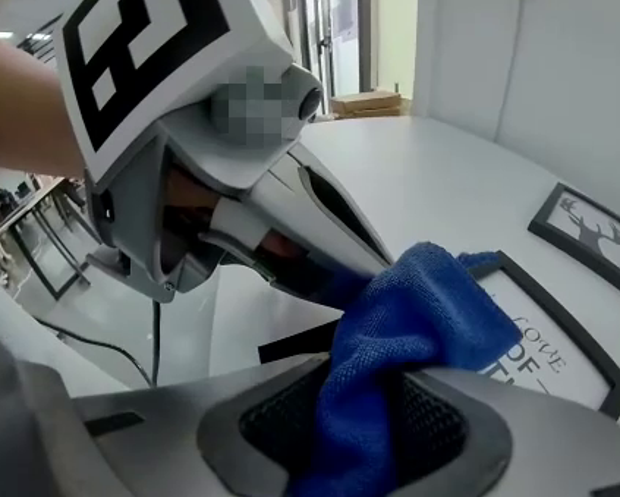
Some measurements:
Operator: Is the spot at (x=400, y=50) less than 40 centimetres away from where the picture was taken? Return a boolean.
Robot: false
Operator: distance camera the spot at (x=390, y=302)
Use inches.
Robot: roughly 3.7 inches
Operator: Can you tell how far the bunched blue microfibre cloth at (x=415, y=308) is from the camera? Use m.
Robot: roughly 0.089 metres
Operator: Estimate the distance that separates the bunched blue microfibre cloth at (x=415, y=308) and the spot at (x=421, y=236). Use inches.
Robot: roughly 5.0 inches
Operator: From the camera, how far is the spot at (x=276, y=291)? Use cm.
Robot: roughly 17.6 centimetres
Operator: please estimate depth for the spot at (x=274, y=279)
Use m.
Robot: roughly 0.093 metres
